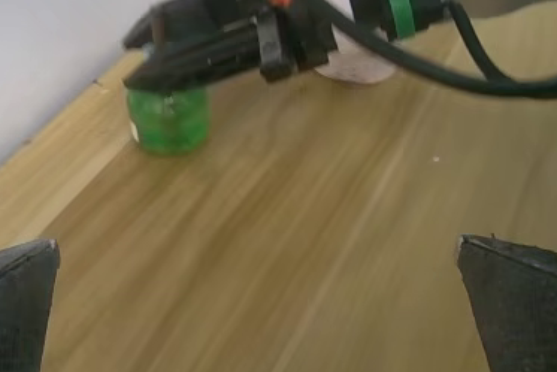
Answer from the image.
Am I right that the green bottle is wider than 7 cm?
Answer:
no
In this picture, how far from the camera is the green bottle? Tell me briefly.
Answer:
31 cm, roughly.
